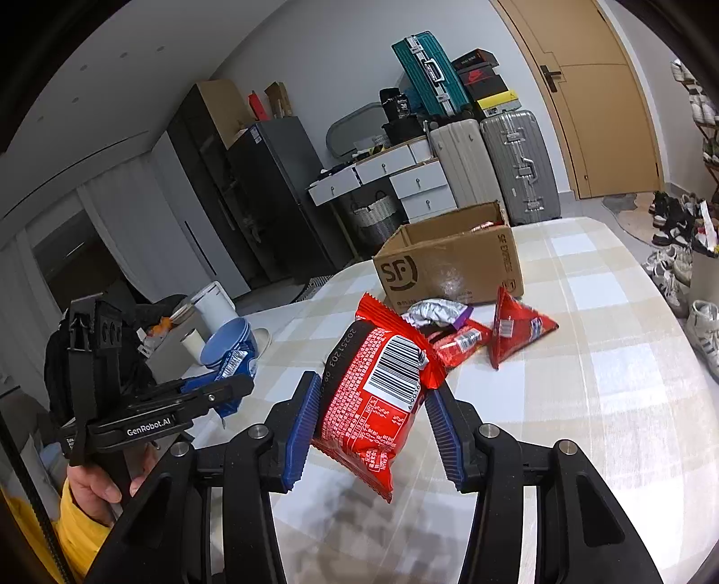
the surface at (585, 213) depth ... 1.49 m.
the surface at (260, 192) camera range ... 2.23 m.
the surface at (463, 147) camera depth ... 1.44 m.
